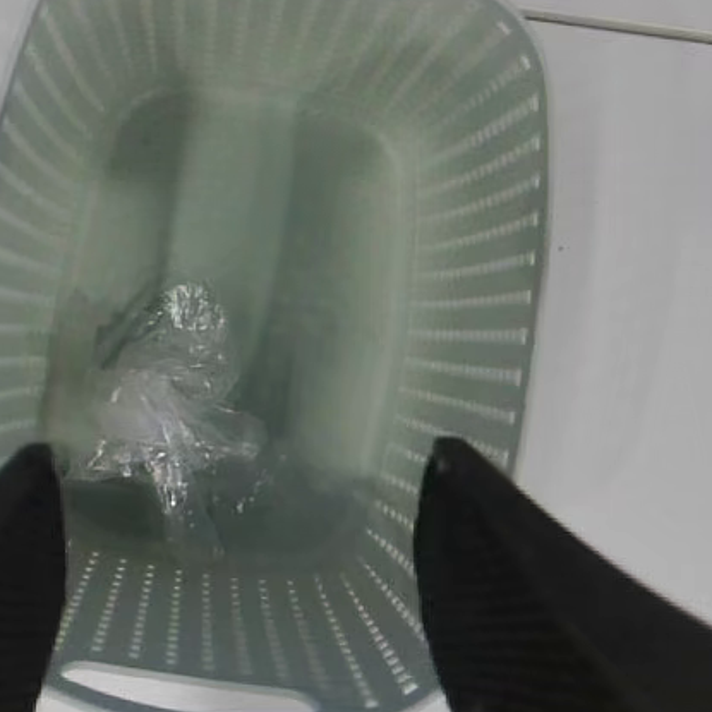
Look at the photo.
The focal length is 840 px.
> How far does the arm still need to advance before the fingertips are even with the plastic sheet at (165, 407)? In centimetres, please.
13.5 cm
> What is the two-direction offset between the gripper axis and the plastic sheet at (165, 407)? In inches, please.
left 0.8 in, down 3.0 in
